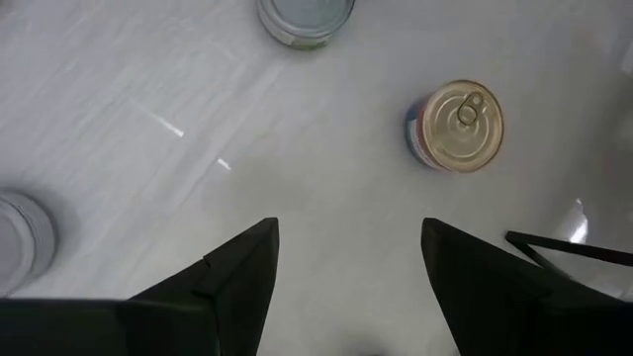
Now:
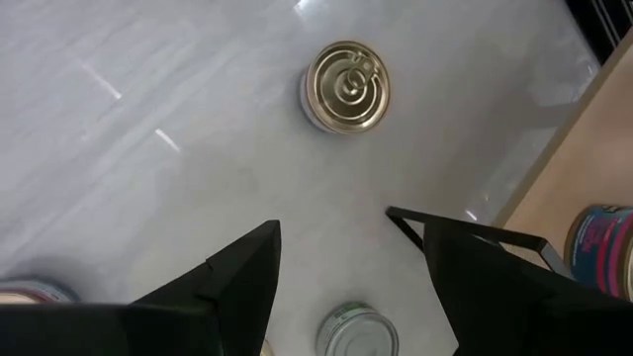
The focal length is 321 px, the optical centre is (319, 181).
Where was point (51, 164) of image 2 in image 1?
[206, 245]
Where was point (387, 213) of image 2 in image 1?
[506, 238]
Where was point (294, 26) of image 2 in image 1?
[391, 72]
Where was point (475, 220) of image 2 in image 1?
[600, 228]
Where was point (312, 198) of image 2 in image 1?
hidden
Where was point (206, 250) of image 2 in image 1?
[343, 301]
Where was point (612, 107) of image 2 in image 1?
out of view
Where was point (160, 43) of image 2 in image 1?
[278, 117]
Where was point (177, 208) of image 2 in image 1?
[313, 266]
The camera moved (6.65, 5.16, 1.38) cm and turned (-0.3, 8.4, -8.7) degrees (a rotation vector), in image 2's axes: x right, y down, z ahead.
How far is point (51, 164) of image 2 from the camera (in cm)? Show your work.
In image 1: (206, 245)
Lens distortion: small
Corrected for the turn = (206, 245) rotated by (0.3, -8.4, 8.7) degrees = (141, 225)
Parallax in x = 141 − 51 = 90 px
Pixels from centre = 141 − 319 = -178 px
Depth = (focal length × move right − pixels from centre × move ahead) / parallax = (321 × 6.65 − (-178) × 1.38) / 90 = (2134.65 − (-245.64)) / 90 = 2380.29 / 90 = 26.4 cm
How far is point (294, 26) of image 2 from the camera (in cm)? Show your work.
In image 1: (391, 72)
Lens distortion: small
Corrected for the turn = (391, 72) rotated by (0.3, -8.4, 8.7) degrees = (358, 81)
Parallax in x = 358 − 294 = 64 px
Pixels from centre = 358 − 319 = 39 px
Depth = (focal length × move right − pixels from centre × move ahead) / parallax = (321 × 6.65 − 39 × 1.38) / 64 = (2134.65 − 53.82) / 64 = 2080.83 / 64 = 32.5 cm
